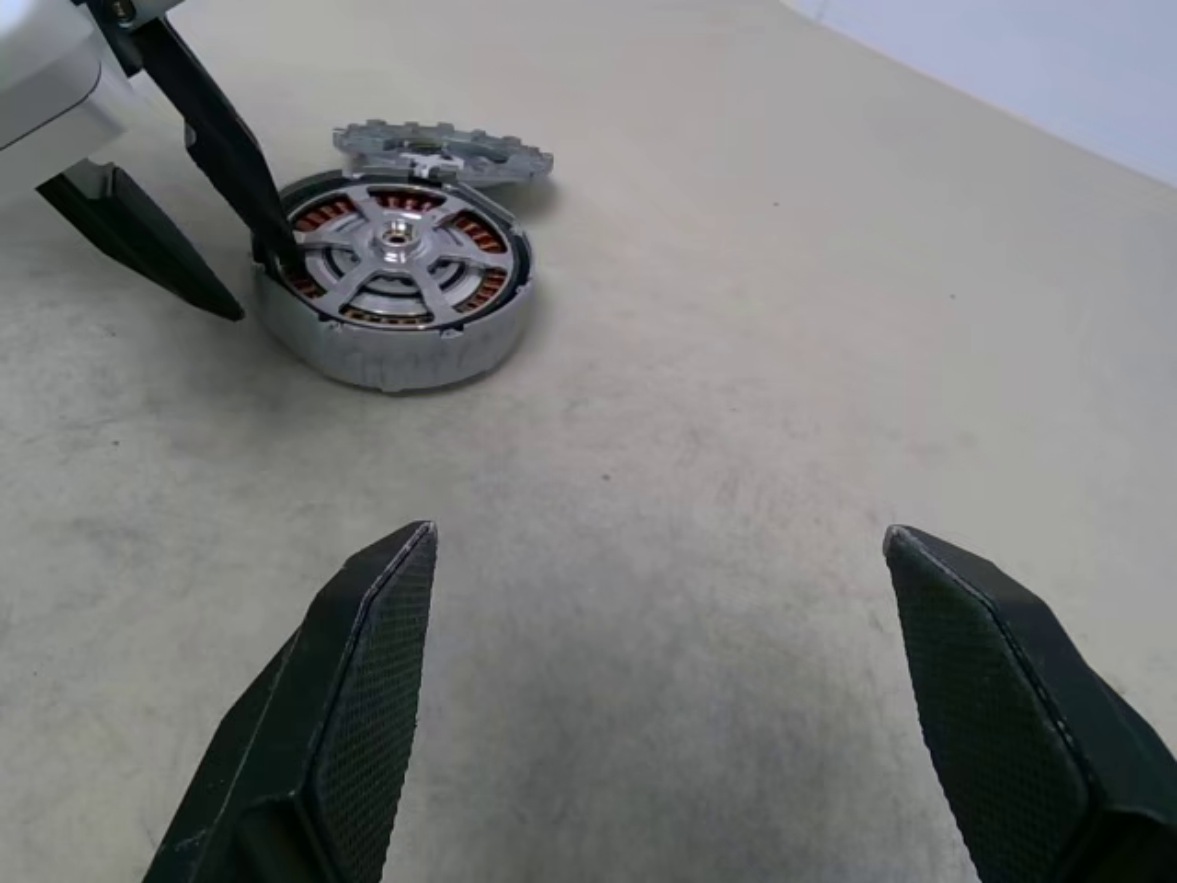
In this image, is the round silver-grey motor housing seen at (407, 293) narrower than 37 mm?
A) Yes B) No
B)
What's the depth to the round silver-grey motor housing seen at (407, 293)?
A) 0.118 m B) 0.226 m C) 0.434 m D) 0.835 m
B)
